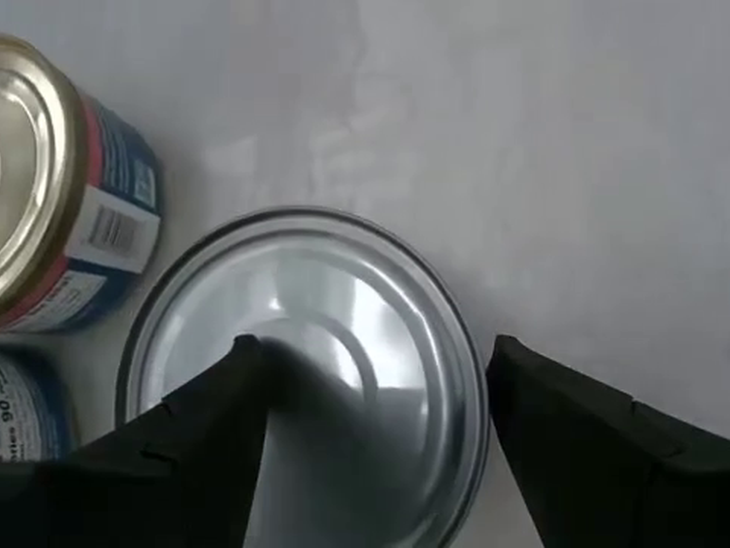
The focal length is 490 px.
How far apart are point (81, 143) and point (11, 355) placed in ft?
0.25

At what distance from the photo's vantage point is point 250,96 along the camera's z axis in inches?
6.28

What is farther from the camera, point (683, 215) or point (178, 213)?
point (178, 213)

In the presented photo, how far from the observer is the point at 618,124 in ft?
0.44

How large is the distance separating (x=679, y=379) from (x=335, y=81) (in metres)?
0.12

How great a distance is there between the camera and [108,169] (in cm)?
13.4

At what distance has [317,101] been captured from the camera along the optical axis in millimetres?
154

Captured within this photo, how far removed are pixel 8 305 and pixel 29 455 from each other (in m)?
0.05

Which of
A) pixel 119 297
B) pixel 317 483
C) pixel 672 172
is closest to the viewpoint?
pixel 317 483

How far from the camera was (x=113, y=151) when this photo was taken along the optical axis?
138 millimetres

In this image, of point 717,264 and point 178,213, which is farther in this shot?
point 178,213

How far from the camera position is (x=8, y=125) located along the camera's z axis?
0.403 ft

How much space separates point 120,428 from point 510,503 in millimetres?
97

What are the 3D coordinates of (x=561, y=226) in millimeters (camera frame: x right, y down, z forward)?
(51, -12, 132)

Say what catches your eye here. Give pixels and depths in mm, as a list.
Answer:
- flat silver-grey round tin lid (303, 358): 107 mm

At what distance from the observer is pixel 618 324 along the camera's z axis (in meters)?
0.12

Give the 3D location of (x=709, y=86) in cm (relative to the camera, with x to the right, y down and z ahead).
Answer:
(8.7, -4.8, 13.0)

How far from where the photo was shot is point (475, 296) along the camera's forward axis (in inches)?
5.24
